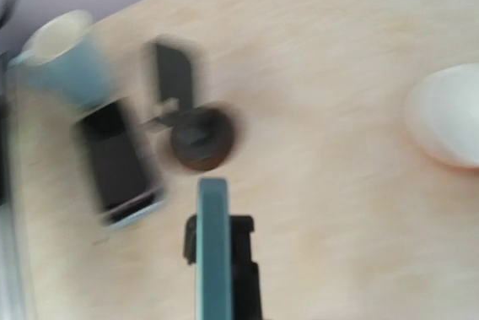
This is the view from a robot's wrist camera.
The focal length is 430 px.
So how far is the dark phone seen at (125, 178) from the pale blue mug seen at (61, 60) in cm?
15.9
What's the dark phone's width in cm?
6.4
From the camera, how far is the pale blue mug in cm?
49.1
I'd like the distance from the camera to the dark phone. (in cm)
47.4
